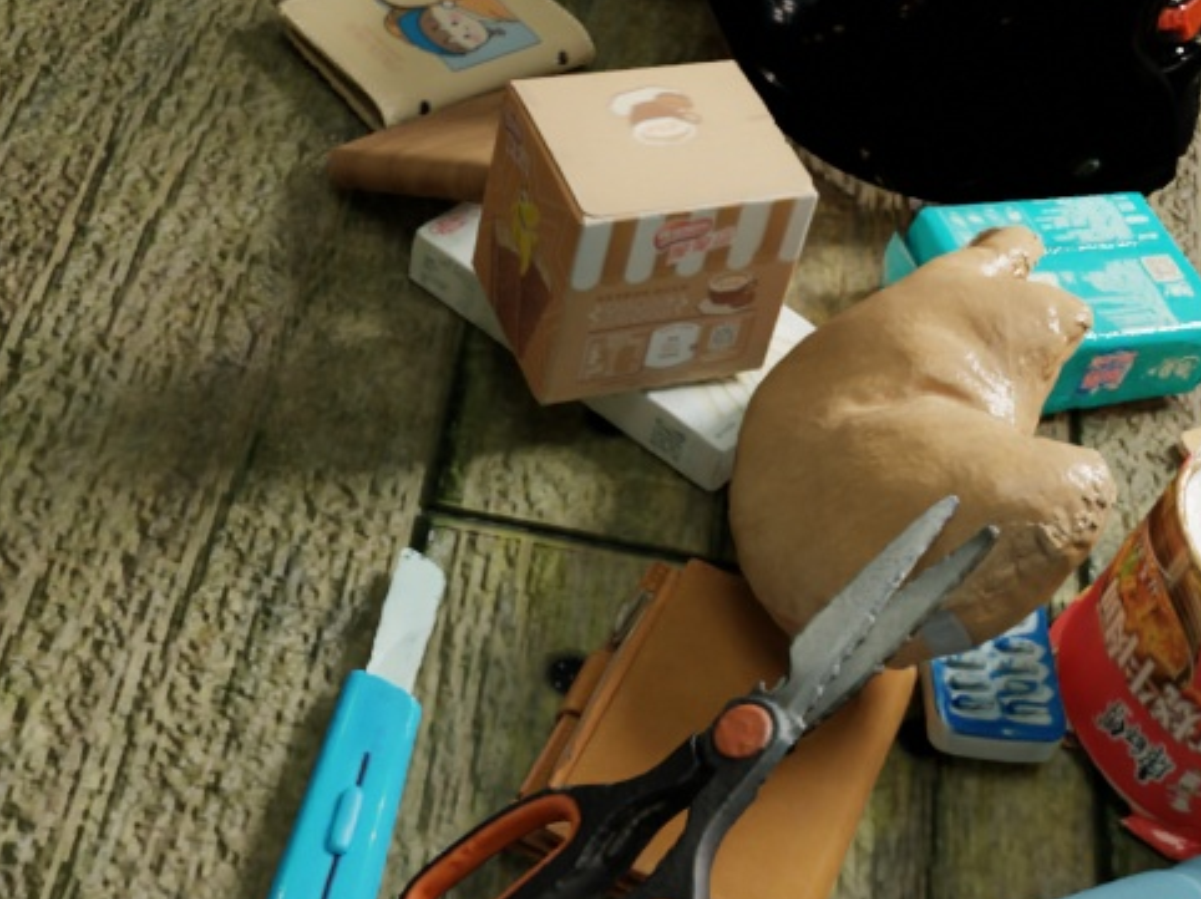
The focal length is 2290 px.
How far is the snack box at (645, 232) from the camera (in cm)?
84.3
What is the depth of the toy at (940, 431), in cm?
82.6
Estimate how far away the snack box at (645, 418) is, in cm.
90.2
